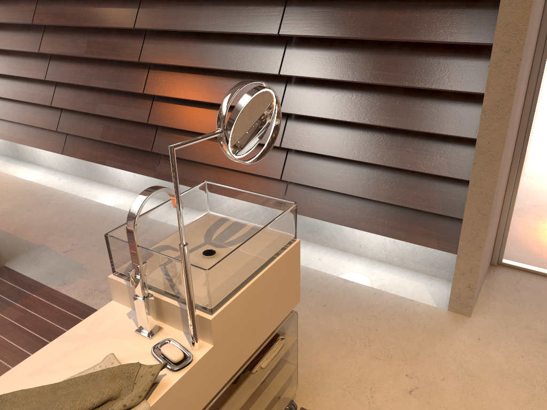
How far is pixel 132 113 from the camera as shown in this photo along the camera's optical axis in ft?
10.1

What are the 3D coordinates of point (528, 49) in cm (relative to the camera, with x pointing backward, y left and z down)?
(-177, -96, -58)

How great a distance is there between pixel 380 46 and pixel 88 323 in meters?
1.67

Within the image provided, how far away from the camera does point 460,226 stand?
2.23m

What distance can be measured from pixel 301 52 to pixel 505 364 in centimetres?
164

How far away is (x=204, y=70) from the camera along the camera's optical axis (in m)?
2.71

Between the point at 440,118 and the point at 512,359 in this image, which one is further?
the point at 440,118

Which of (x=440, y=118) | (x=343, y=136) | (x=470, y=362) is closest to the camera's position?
(x=470, y=362)

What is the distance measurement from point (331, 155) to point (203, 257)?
48.7 inches

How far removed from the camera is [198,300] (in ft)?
3.63

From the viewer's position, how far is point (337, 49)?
223cm

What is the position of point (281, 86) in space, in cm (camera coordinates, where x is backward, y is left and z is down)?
(-246, -4, -62)

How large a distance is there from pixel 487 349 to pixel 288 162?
1321 mm

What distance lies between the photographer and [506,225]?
2.40 metres

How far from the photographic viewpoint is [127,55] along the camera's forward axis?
288 centimetres

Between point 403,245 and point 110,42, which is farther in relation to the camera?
point 110,42

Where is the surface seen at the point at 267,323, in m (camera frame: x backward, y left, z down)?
(-1.35, 0.02, 0.34)

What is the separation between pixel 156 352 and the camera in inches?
43.1

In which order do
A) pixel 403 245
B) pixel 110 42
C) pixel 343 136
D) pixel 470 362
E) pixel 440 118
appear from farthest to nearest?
1. pixel 110 42
2. pixel 403 245
3. pixel 343 136
4. pixel 440 118
5. pixel 470 362

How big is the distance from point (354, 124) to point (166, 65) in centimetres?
124

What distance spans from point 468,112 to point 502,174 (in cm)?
30

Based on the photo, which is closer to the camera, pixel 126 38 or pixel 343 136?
pixel 343 136

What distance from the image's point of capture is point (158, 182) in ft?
11.3
